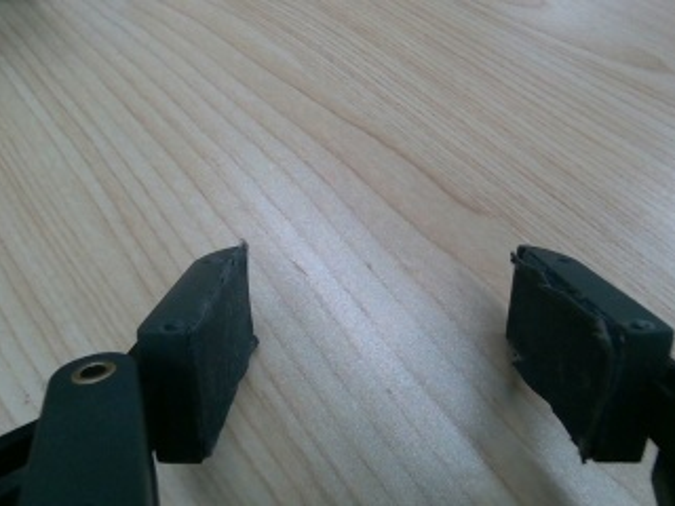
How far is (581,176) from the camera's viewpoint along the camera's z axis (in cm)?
13.1

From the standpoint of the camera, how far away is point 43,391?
0.334 ft

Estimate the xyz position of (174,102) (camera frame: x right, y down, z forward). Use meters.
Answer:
(-0.053, -0.049, 0.148)

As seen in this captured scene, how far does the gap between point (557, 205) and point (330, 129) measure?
70mm

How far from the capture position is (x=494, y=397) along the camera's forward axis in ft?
0.328

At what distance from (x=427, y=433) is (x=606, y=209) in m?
0.080

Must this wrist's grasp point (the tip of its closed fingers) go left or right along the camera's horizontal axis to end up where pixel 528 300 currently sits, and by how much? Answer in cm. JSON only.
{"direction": "right", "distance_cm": 2.5}

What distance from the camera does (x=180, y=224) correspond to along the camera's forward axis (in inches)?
4.89

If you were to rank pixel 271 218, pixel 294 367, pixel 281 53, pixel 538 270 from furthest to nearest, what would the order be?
pixel 281 53, pixel 271 218, pixel 294 367, pixel 538 270

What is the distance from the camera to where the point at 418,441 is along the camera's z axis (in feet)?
0.313

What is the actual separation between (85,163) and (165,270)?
0.047m

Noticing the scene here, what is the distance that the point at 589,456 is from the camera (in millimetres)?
69

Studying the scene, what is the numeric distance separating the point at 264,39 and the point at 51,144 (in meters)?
0.079

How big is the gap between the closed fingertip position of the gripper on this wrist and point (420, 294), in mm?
11

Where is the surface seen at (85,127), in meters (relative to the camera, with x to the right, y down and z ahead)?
(-0.079, -0.039, 0.143)

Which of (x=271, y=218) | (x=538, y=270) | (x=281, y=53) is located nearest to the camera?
(x=538, y=270)

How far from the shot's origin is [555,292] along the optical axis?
0.246 feet

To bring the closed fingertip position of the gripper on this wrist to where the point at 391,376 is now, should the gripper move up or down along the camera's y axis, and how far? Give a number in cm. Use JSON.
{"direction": "down", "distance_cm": 2.1}

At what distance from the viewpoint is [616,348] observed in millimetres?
63

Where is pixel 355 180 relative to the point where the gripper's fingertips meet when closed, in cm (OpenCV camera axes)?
(-0.5, -2.7, 1.9)

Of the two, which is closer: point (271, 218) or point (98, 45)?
point (271, 218)

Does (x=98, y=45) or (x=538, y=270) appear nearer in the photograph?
(x=538, y=270)

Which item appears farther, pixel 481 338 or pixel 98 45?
pixel 98 45

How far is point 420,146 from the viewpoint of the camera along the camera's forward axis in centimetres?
13.7

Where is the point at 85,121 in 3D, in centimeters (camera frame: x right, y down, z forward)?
(-7.9, -4.2, 14.4)

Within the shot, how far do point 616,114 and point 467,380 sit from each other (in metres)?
0.102

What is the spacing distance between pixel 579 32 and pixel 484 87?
4.9 centimetres
